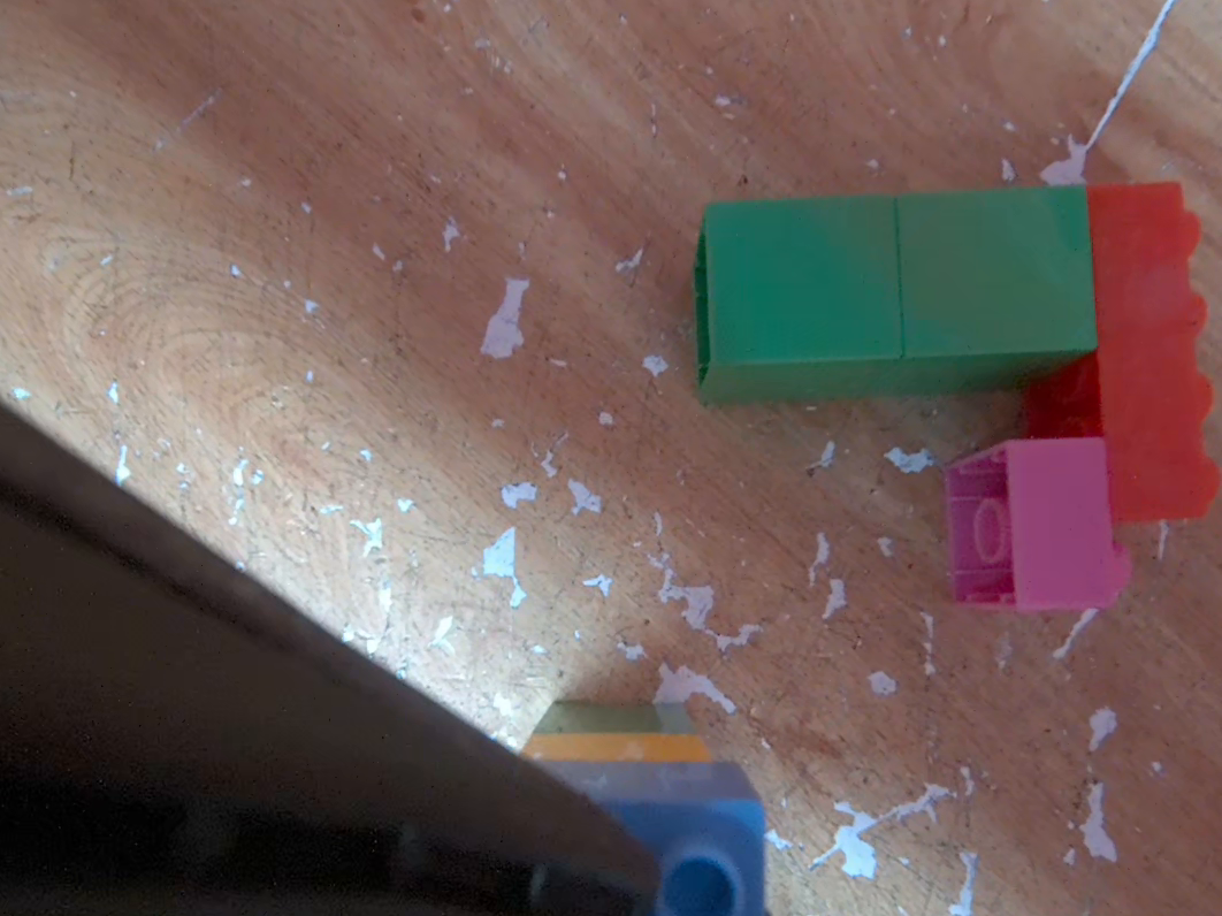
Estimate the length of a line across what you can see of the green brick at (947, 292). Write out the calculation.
Physical span ≈ 7.7 cm
Edge pixels: (698, 305), (1092, 286)
Span in the image = √((1092 - 698)² + (305 - 286)²) = 394 px
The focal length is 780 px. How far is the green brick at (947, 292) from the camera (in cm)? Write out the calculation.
Distance = focal length × physical span / span in the image = 780 × 7.7 / 394 = 15.2 cm
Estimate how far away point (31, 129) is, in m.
0.190
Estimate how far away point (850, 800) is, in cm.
17.6
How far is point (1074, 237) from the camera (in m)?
0.152
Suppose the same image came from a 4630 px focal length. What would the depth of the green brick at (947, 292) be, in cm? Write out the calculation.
Distance = focal length × physical span / span in the image = 4630 × 7.7 / 394 = 90.5 cm
